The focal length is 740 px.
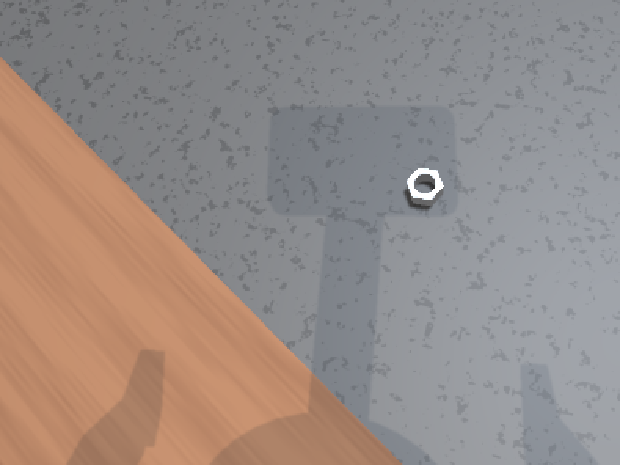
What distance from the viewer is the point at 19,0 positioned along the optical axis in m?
0.280

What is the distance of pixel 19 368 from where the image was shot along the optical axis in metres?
0.224

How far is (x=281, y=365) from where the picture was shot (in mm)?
210

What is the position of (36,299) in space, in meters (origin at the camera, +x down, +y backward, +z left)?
(0.020, -0.232, 0.082)

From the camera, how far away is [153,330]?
0.221 meters

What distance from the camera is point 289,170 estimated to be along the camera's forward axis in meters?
0.233

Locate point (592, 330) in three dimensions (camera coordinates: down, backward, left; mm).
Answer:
(27, -197, -78)

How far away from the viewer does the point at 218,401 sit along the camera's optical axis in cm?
20.9

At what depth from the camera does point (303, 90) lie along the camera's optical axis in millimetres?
244

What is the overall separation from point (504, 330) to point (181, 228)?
0.102 meters

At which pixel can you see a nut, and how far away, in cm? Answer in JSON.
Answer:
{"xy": [419, 178], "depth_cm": 22.1}

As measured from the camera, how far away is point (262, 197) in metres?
0.232

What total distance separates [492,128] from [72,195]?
0.439 ft
